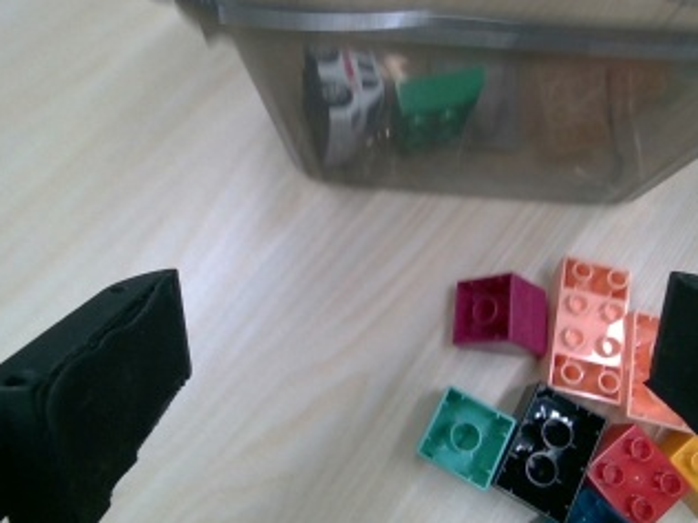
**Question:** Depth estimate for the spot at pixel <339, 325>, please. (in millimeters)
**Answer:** 238 mm

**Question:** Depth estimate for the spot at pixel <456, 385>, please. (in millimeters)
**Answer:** 225 mm

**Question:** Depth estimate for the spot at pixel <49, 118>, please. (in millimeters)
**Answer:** 292 mm

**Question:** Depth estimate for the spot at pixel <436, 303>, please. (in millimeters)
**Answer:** 239 mm

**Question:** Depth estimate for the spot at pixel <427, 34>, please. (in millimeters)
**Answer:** 134 mm

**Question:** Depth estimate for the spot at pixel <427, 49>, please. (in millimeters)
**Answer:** 136 mm

